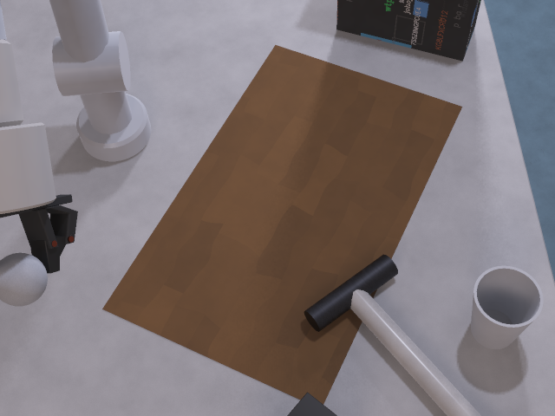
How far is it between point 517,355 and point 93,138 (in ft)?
1.79

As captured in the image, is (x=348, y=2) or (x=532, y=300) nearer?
(x=532, y=300)

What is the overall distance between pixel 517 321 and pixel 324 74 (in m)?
0.41

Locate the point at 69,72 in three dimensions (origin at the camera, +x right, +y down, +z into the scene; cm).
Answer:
(-22.6, -14.8, 86.7)

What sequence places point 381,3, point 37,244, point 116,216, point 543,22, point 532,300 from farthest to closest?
point 543,22 → point 381,3 → point 116,216 → point 532,300 → point 37,244

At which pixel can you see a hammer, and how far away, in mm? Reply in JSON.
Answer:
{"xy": [388, 332], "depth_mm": 822}

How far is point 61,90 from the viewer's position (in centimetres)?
88.2

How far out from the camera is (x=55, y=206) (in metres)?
0.57

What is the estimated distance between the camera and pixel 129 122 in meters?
0.97

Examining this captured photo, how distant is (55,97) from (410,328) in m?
0.55

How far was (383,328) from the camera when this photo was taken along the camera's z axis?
0.82 meters

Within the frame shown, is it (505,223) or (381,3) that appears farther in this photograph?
(381,3)

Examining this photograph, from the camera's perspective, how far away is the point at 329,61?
1061 mm

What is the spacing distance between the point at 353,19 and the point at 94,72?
1.224 feet

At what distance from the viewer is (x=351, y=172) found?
0.96 meters

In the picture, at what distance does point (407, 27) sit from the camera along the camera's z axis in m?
1.04

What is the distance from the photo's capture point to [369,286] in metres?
0.85

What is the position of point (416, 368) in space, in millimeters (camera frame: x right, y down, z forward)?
(140, 162, 801)
